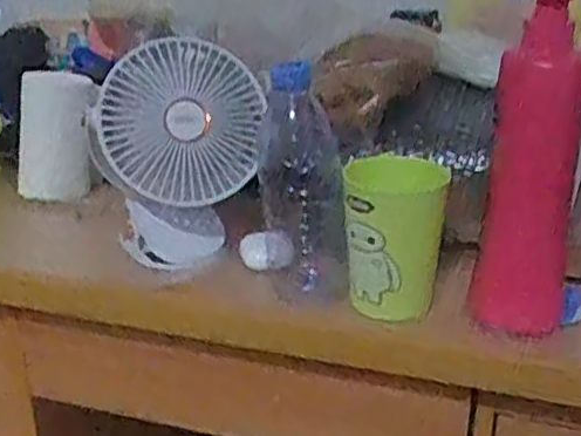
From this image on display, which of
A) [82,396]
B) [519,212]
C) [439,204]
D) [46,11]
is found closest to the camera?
[439,204]

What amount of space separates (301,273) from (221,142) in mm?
134

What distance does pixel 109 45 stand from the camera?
1156mm

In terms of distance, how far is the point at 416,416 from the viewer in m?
0.740

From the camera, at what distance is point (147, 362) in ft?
2.507

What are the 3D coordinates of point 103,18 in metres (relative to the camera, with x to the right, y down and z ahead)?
(-0.272, -0.291, 1.147)

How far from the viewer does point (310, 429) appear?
2.523 ft

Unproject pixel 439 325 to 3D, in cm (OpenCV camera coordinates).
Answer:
(11.9, 8.6, 62.5)

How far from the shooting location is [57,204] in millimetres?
853

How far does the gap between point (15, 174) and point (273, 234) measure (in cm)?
35.4

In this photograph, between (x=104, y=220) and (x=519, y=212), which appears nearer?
(x=519, y=212)

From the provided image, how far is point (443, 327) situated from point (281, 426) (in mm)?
236

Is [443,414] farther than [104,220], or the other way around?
[104,220]

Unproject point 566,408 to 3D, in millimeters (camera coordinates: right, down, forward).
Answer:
(216, 149, 613)

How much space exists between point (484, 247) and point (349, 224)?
8.61 inches

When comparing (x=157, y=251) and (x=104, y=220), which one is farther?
(x=104, y=220)

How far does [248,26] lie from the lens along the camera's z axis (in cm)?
105.6

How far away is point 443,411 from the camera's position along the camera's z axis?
0.729 m

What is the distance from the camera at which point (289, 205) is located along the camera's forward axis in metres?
0.657

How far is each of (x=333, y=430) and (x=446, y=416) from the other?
0.110 meters

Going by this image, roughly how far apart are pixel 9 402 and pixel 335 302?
0.431m

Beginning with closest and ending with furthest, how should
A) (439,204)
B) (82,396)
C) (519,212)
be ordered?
(439,204), (519,212), (82,396)

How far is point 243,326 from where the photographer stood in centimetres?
67.4
